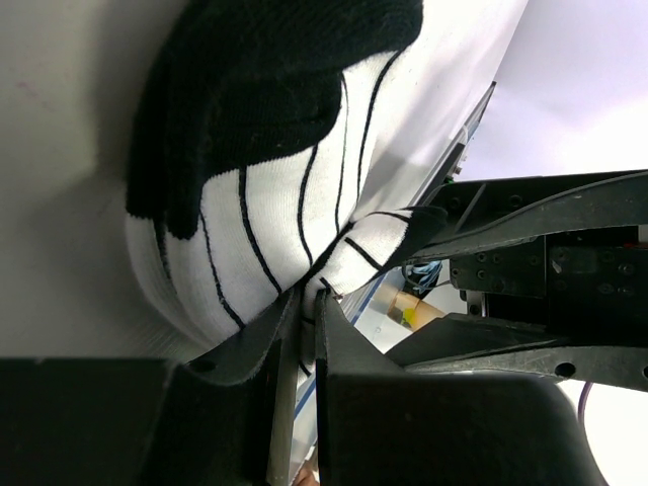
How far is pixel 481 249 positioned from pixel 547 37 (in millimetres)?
571

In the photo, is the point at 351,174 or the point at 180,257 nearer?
the point at 180,257

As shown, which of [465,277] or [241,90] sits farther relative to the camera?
[465,277]

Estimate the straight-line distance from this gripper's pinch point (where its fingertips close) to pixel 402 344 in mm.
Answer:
58

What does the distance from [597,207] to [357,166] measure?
0.101 metres

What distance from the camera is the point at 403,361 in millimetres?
163

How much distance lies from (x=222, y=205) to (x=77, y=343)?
1.49 inches

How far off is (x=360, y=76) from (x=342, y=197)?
0.040 meters

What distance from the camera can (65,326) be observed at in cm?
6.2

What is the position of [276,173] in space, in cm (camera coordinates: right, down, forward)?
(-1.1, -1.8, 9.9)

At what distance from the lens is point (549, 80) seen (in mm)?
600

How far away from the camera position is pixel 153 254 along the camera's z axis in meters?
0.076

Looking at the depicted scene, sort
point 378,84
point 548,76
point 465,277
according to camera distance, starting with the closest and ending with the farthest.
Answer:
point 378,84 < point 465,277 < point 548,76

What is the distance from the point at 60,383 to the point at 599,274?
210mm

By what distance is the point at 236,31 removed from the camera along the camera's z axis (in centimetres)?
6.2

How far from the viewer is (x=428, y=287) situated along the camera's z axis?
2.844ft

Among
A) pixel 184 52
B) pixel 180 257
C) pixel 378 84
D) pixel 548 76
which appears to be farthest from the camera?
pixel 548 76

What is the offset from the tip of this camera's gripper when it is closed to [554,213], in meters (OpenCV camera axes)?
(0.100, -0.031, 0.011)

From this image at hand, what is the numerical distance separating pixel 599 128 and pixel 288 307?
68.3 centimetres

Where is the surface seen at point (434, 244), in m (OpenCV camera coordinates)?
(0.044, 0.000, 0.156)

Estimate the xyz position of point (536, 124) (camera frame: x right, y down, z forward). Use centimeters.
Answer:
(35.3, -20.1, 64.9)

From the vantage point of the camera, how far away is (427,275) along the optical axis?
0.854 meters

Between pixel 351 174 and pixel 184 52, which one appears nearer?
pixel 184 52

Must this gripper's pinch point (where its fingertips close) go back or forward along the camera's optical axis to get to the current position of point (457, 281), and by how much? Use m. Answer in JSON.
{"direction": "forward", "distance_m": 0.077}

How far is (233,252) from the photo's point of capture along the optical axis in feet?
0.317

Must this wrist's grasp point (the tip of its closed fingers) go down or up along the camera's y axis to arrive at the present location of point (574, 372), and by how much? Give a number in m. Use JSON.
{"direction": "down", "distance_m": 0.038}

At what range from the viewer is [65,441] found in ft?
0.099
